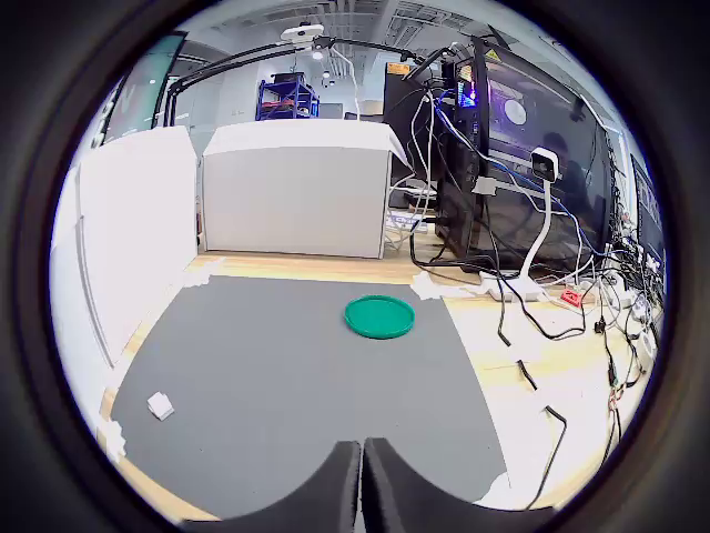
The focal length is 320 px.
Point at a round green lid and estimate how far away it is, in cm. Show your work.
Pixel: (375, 317)
Edges: (345, 317), (414, 317)
Span in the image = 414 - 345 = 69 px
True span: about 8.5 cm
Depth = focal length * true span / span in the image = 320 * 8.5 / 69 = 39.4 cm
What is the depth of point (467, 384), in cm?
28.2
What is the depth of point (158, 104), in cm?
175.5
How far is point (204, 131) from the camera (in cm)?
353.0
